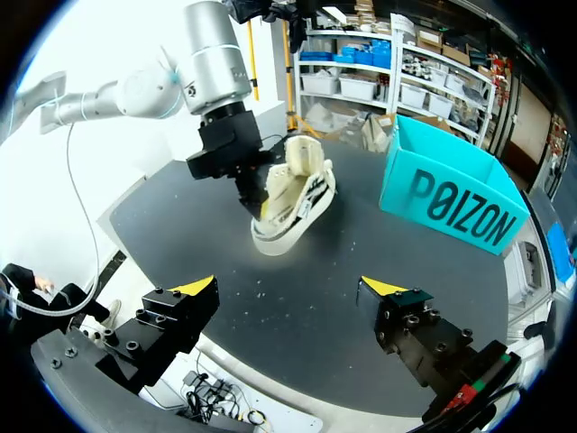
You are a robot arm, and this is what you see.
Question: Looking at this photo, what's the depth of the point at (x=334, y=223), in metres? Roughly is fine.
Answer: ~0.38 m

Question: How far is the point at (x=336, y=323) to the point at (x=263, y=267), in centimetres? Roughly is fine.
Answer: ~15 cm

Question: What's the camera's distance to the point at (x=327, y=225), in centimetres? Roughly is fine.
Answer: ~38 cm

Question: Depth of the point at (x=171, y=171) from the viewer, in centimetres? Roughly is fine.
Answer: ~59 cm

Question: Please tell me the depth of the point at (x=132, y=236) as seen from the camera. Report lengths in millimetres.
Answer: ~384 mm

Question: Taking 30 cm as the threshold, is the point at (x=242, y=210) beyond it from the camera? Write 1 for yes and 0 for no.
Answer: 1

